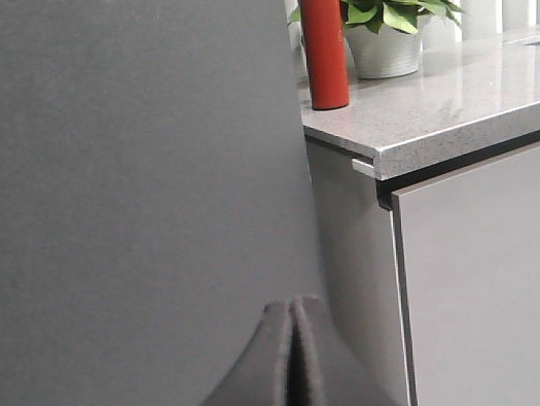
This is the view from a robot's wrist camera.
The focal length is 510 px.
What distance is pixel 91,69 from the camera at?
A: 9.6 inches B: 18.0 inches C: 5.1 inches D: 2.7 inches
Answer:
B: 18.0 inches
What distance is pixel 101,60 from the camera at?
A: 18.2 inches B: 2.5 inches C: 9.3 inches D: 4.8 inches
Answer:
A: 18.2 inches
What distance is pixel 175,106 from the camera at?
A: 20.5 inches B: 29.5 inches
Answer:
A: 20.5 inches
